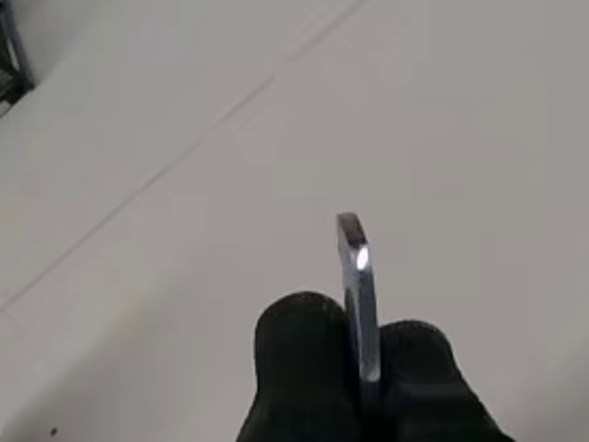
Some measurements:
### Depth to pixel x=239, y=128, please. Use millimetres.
281 millimetres.

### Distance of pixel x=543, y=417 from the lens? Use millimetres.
150 millimetres.

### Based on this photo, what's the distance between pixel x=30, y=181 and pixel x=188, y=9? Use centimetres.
10.0 centimetres.

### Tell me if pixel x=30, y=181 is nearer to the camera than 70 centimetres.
Yes.

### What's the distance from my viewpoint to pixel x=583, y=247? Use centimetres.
16.9 centimetres.

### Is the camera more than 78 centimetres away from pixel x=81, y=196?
No.

